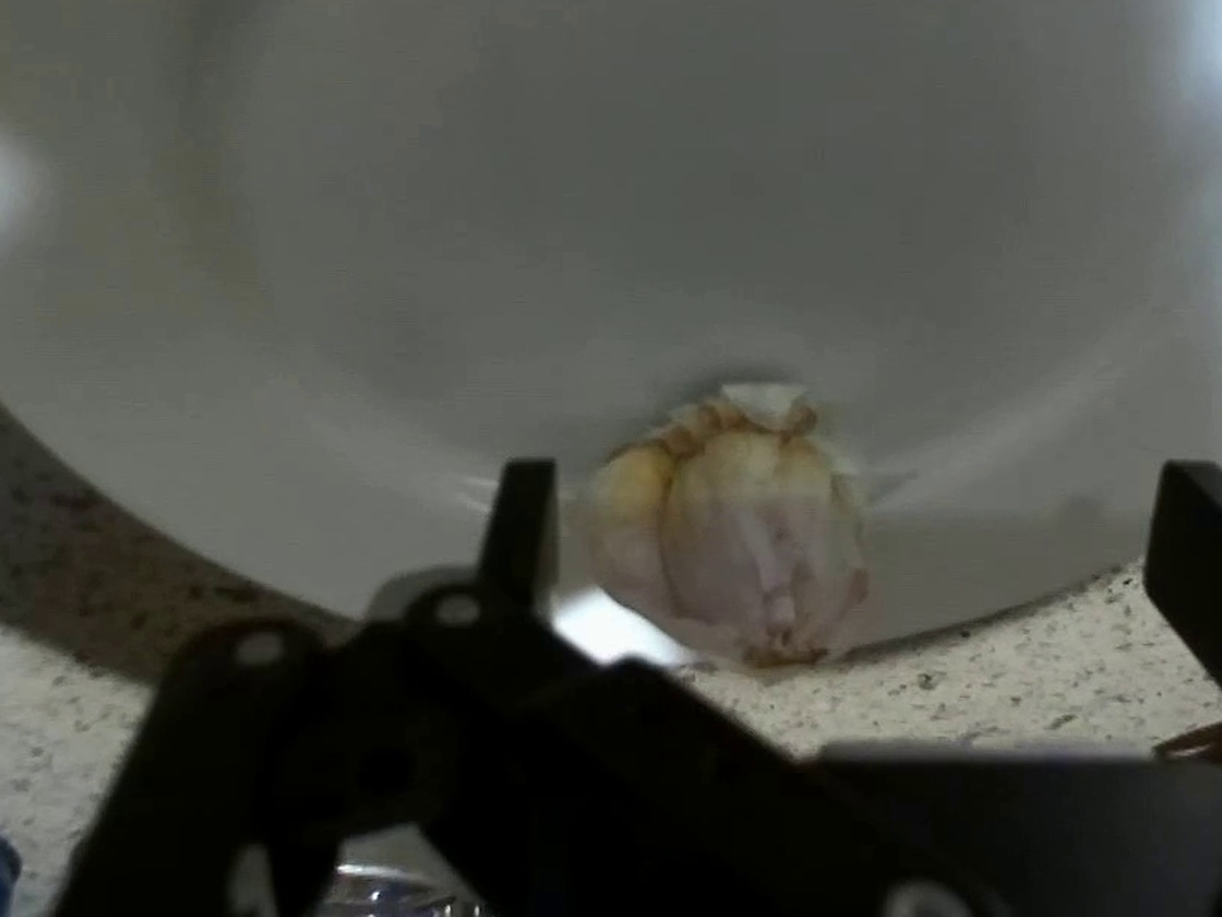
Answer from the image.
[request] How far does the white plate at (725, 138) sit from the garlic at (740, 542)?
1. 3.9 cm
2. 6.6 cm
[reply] 2
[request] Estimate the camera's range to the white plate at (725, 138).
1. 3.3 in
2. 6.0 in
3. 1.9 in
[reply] 2
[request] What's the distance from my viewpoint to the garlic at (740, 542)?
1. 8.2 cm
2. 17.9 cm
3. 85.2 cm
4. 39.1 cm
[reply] 2
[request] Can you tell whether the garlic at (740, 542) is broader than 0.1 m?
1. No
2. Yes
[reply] 1
